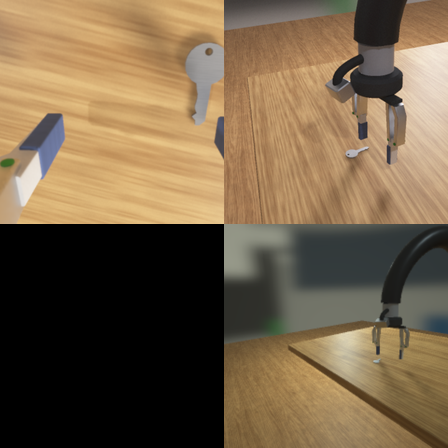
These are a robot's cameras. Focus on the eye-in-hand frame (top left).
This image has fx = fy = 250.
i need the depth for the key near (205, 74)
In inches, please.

5.2 in

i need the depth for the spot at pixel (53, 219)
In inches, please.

7.3 in

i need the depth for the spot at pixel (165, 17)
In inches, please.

5.0 in

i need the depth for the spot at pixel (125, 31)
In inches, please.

5.2 in

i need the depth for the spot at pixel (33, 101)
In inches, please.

6.1 in

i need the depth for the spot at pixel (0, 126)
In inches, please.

6.4 in

